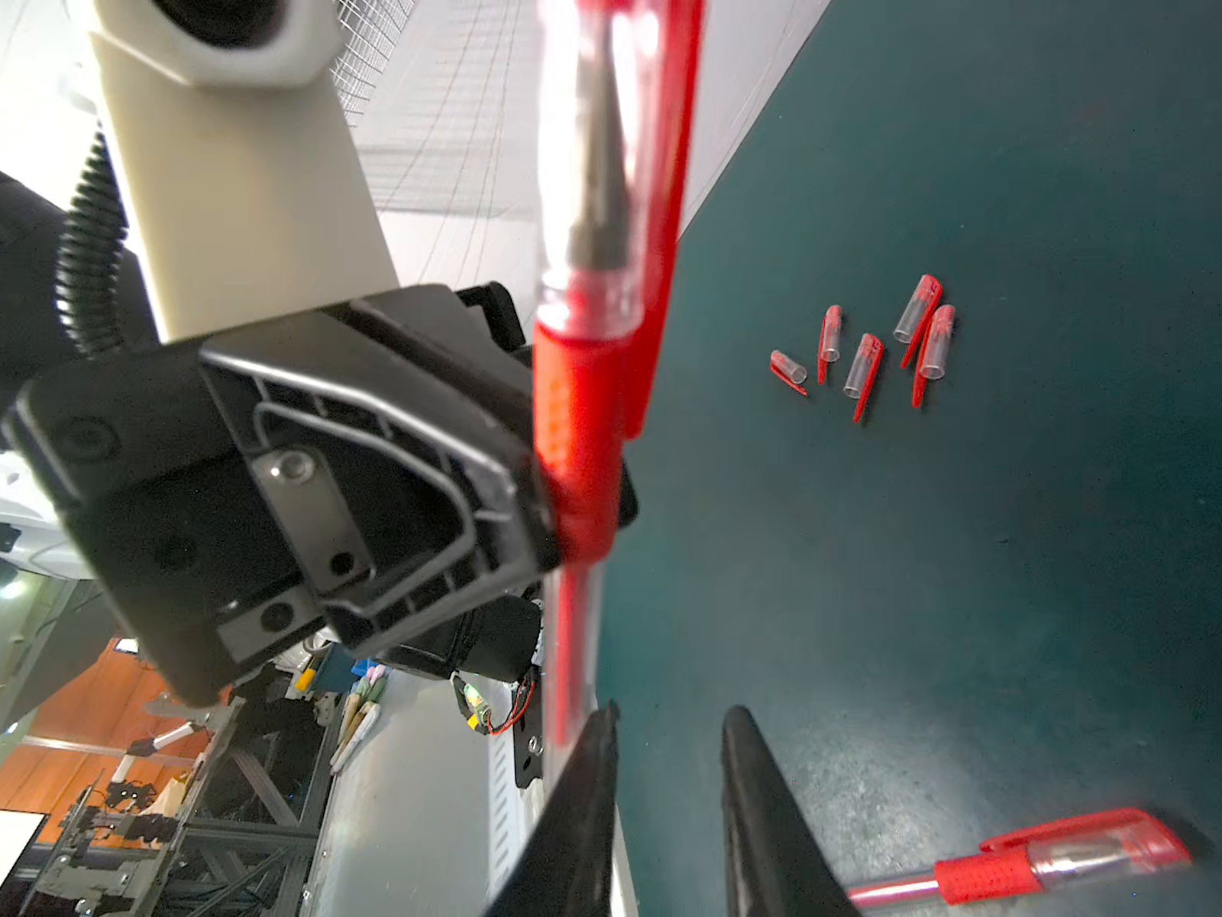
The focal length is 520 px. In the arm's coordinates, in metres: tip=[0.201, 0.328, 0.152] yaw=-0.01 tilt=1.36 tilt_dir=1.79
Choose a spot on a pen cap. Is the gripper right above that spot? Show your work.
Pen cap: at (935, 358)
Where the gripper would land: (987, 855)
Error right in the image ≈ 0.057 m, after correcting for the viewing angle (in raw pixels, the point is left of the landing spot)
Error up in the image ≈ 0.178 m
Image right, in the arm's axes = (cos(yaw), sin(yaw)) = (cos(-0.01), sin(-0.01)) = (1.000, -0.010)
Image up, in the arm's axes = (-sin(yaw), cos(yaw)) = (0.010, 1.000)
Move = error right × image right + error up × image up = 0.057 × (1.000, -0.010) + 0.178 × (0.010, 1.000) = (0.059, 0.177) m
Target = tip + move = (0.201, 0.328) + (0.059, 0.177) = (0.260, 0.505) m
Length of the move = √(0.059² + 0.177²) = 0.187 m
Lined up (within 0.02 m)? 0.187 ≥ 0.02, so no
